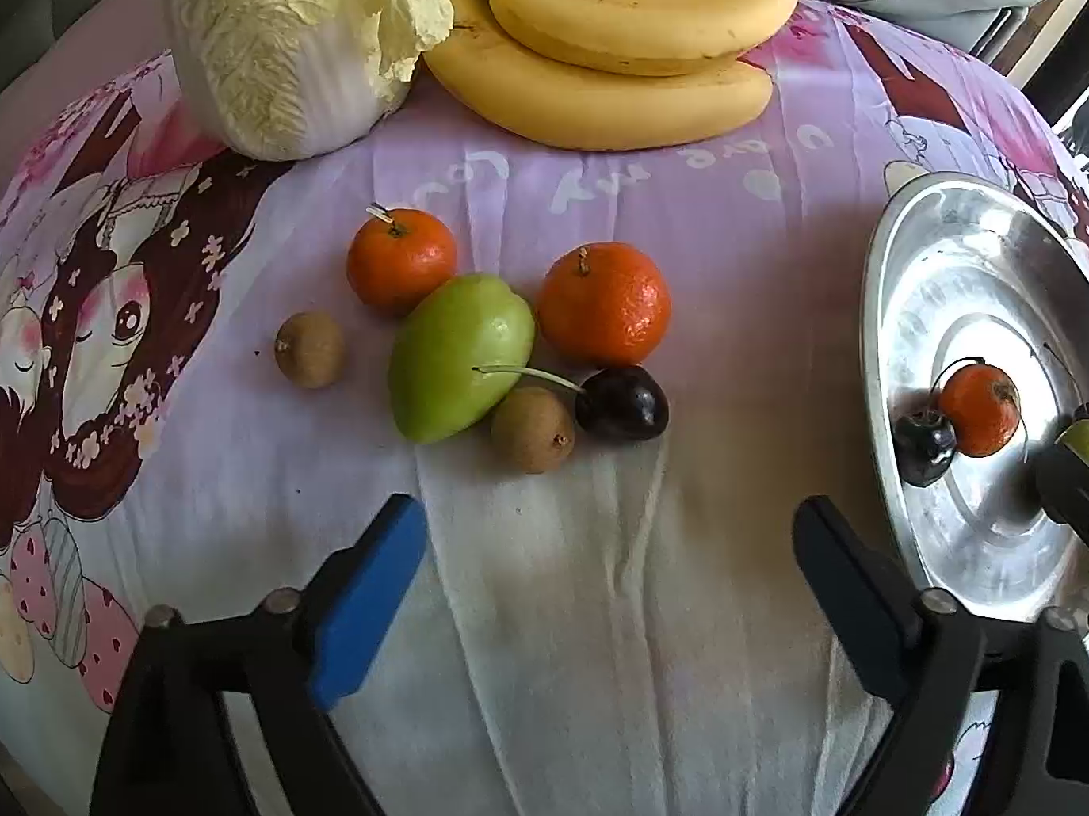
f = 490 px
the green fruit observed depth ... 12.7 cm
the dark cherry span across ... 2.7 cm
